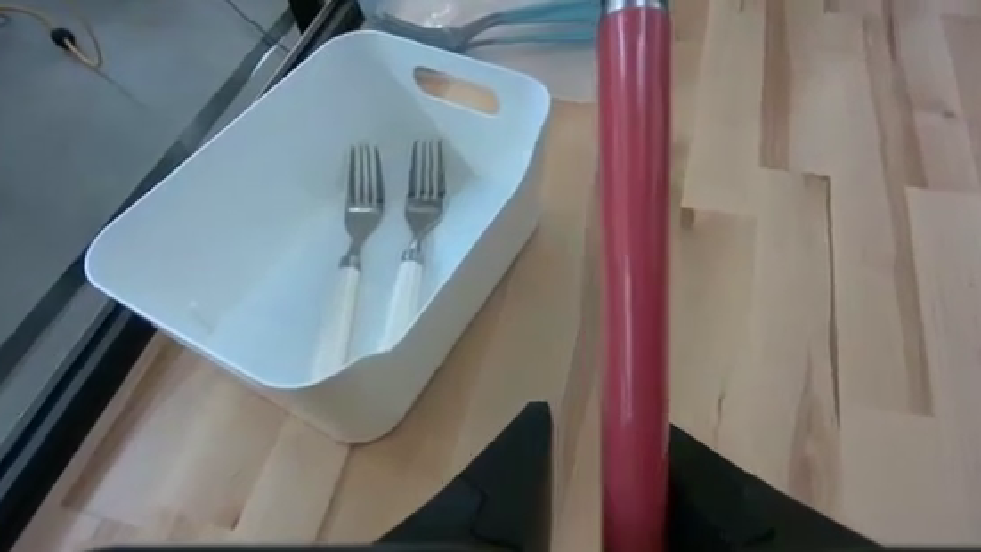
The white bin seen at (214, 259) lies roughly 0.264 m from the fingertips.
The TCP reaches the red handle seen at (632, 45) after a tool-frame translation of 0.002 m right, 0.063 m up and 0.021 m back.
